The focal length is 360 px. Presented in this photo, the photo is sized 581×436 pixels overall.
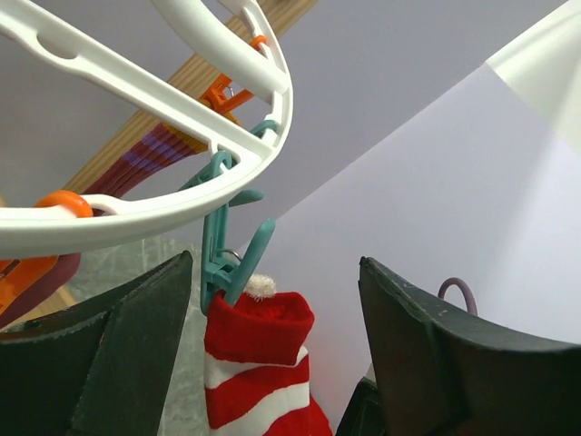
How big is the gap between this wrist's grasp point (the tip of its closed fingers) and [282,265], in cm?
91.1

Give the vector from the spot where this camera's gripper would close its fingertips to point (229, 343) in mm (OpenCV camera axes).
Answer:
(-22, 40, 15)

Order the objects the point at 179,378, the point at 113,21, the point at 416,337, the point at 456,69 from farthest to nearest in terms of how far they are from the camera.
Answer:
the point at 456,69 > the point at 179,378 > the point at 113,21 > the point at 416,337

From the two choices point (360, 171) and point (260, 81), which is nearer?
point (260, 81)

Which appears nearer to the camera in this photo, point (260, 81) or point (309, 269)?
point (260, 81)

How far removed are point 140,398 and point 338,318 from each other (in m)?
0.885

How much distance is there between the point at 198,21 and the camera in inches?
7.36

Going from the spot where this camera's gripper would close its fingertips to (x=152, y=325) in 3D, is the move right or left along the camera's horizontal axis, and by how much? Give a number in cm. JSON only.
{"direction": "left", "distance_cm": 3.5}

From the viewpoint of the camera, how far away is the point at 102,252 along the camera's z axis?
68.9 cm

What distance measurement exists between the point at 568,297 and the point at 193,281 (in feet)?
2.715

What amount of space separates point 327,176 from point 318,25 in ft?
1.534

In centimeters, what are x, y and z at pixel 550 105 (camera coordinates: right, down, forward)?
(61.3, -26.8, 82.4)

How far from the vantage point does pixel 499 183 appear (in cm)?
82.9

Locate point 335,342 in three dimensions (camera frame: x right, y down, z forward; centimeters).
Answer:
(12.1, 32.2, 93.2)

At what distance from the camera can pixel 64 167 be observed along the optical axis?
0.589m

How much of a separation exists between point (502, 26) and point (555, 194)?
1.335 ft

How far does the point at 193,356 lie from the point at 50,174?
42.9cm

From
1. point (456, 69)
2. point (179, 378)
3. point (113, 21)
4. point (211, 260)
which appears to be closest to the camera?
point (211, 260)

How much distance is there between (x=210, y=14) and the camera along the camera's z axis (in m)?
0.193

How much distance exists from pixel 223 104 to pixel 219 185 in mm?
145

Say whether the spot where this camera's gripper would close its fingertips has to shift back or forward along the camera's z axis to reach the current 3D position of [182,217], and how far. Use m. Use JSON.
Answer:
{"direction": "back", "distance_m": 0.030}

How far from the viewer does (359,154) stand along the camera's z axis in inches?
39.15

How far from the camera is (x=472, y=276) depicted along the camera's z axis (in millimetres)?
815

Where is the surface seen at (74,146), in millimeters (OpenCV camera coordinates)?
(-346, -119, 568)

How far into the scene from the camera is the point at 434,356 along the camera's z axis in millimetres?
72

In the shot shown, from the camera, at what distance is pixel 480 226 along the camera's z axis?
2.720 ft

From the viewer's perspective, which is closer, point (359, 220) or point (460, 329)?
point (460, 329)
